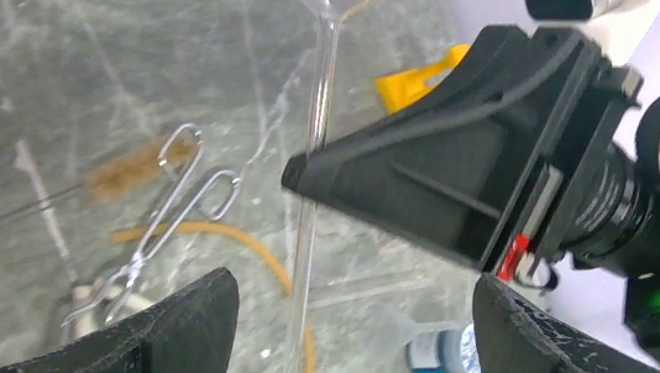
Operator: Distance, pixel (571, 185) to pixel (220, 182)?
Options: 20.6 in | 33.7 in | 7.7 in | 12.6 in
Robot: 12.6 in
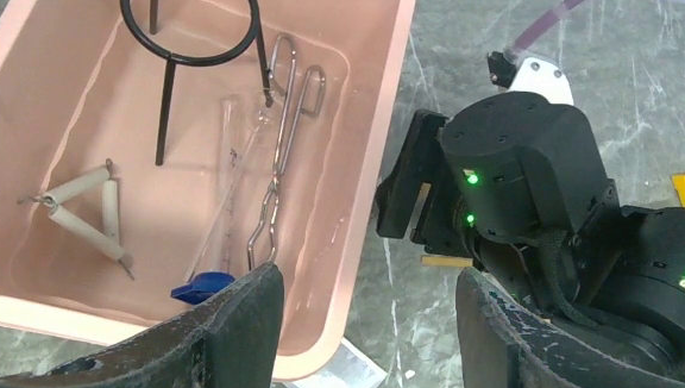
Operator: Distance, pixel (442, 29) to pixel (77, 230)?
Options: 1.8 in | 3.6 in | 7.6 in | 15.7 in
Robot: 15.7 in
